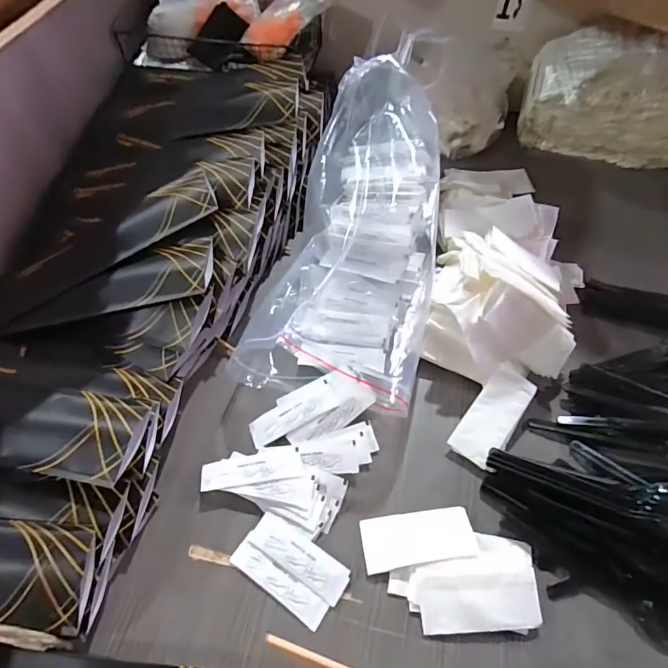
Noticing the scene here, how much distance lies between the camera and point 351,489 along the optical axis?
44.3cm

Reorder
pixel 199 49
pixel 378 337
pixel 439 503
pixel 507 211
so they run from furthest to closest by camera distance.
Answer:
1. pixel 199 49
2. pixel 507 211
3. pixel 378 337
4. pixel 439 503

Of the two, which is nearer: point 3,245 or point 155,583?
point 155,583

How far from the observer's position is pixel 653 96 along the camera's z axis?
0.637 m

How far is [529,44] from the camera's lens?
69.5 centimetres

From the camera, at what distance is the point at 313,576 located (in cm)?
39.8

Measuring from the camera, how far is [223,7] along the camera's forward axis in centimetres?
66.9

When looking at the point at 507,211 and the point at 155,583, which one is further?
the point at 507,211

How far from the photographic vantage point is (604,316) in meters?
0.563

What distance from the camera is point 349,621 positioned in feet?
1.248

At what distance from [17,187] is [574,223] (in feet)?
2.325

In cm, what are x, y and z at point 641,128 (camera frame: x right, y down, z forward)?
(44.0, -29.4, 67.3)

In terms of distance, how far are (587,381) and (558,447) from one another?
0.079 m

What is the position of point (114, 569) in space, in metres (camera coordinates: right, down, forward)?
(-0.188, 0.202, 0.403)

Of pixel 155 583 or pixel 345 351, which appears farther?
pixel 345 351

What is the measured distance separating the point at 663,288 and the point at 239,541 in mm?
574

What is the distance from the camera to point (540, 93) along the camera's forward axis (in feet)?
2.186

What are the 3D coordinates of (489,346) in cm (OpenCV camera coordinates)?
(15.4, 1.2, 46.4)

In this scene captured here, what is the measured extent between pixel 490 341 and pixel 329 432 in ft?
0.596

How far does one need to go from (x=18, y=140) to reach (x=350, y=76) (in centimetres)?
37.9

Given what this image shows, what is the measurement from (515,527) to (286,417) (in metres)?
0.235

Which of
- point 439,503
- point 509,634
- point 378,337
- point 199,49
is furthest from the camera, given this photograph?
point 199,49

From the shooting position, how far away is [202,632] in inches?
15.10
